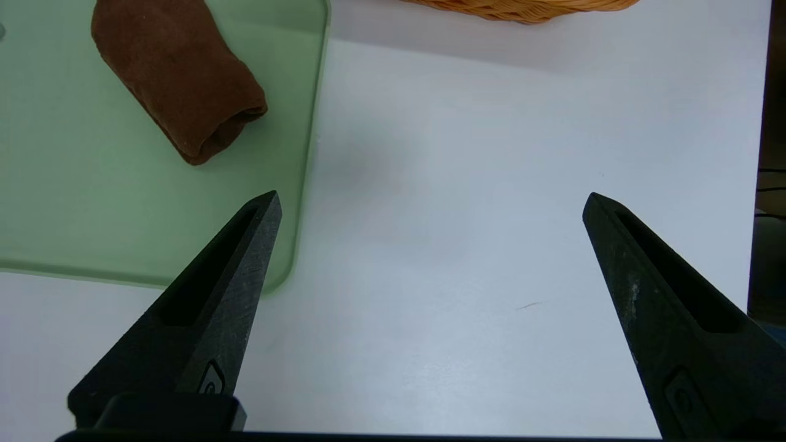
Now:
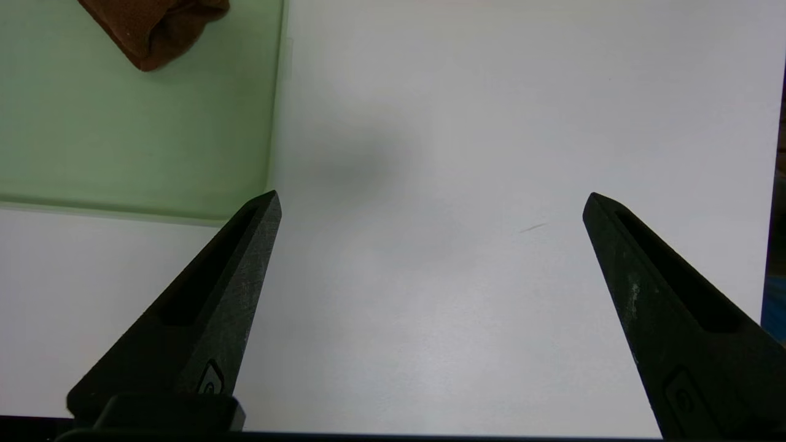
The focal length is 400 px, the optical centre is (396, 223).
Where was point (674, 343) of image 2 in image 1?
on the gripper
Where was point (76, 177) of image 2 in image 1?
[129, 253]
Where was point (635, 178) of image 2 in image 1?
hidden
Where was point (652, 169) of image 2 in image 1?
hidden
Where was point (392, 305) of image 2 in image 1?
[400, 373]
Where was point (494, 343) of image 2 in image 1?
[491, 410]
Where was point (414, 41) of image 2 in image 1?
[426, 137]
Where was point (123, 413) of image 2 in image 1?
on the gripper
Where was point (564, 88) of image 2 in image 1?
[558, 180]
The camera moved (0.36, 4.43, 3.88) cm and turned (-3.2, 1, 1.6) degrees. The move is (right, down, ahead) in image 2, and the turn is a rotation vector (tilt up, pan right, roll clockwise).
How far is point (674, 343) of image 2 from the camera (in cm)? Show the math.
Match in image 1: it moves with the camera, so can't triangulate
Estimated depth ≈ 7.3 cm
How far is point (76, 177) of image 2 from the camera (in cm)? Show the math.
Match in image 1: (129, 253)
Lens distortion: small
With the camera's turn undone = (129, 253) rotated by (3.2, -1, -1.6) degrees = (120, 238)
Parallax in y = 238 − 177 = 61 px
Pixels from centre = 238 − 223 = 15 px
Depth = (focal length × move down − pixels from centre × move ahead) ÷ parallax = (400 × 4.43 − 15 × 3.88) ÷ 61 = (1772 − 58.2) ÷ 61 = 1713.8 ÷ 61 = 28.1 cm
